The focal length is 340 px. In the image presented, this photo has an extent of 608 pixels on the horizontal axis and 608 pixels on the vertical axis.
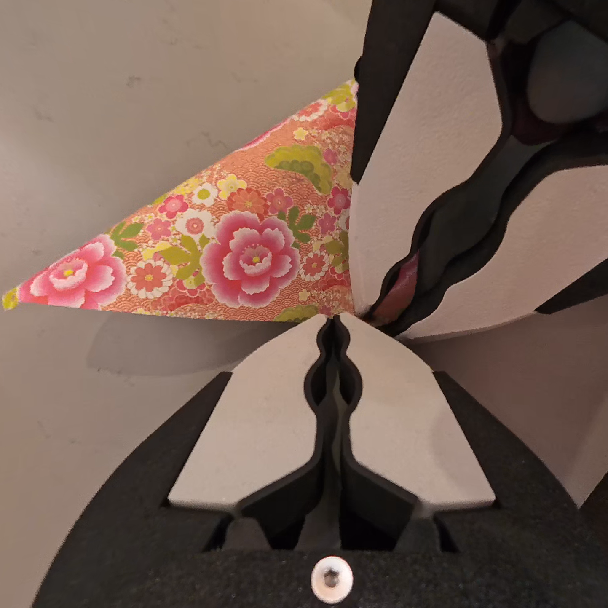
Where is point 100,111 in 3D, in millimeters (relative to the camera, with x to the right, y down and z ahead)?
(-95, -89, 187)

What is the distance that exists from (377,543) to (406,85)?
14.8 cm

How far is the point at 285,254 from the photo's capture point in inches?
5.04

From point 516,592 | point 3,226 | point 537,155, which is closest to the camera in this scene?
point 516,592

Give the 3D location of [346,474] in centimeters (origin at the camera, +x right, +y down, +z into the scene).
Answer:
(0.9, 3.7, 6.7)

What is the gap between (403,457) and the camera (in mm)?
66

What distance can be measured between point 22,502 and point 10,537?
0.044 ft

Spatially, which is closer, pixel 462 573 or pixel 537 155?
pixel 462 573

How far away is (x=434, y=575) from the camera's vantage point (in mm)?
43

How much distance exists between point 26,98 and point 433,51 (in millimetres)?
200

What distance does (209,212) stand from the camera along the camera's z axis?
12.0 centimetres

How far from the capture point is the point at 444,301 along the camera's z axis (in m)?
0.10

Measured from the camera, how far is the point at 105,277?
0.11 m

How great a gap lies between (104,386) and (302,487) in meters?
0.12

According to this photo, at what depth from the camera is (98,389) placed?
5.84 inches

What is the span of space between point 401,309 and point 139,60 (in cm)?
17.8

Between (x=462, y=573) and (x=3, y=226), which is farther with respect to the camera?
(x=3, y=226)

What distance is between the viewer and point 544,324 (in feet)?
0.44

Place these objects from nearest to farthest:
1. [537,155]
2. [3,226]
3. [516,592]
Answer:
[516,592] → [537,155] → [3,226]

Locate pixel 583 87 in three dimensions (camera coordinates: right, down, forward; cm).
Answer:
(6.5, -4.9, 7.9)

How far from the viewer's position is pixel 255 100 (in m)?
0.18

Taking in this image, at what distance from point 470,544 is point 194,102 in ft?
0.67
